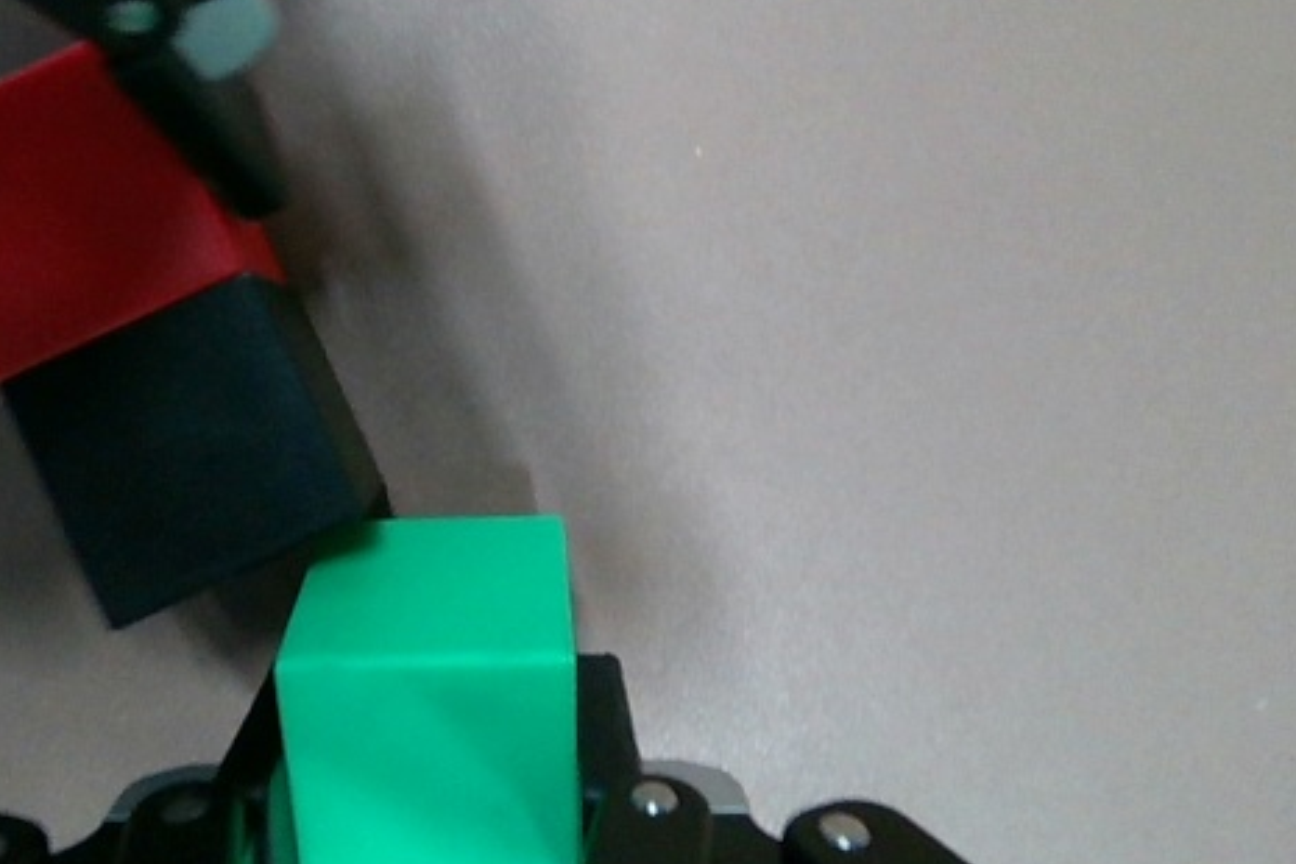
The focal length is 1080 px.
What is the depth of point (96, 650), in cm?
16.7
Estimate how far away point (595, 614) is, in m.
0.171
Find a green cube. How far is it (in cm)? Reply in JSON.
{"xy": [427, 675], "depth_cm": 12.0}
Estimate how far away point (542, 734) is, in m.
0.121
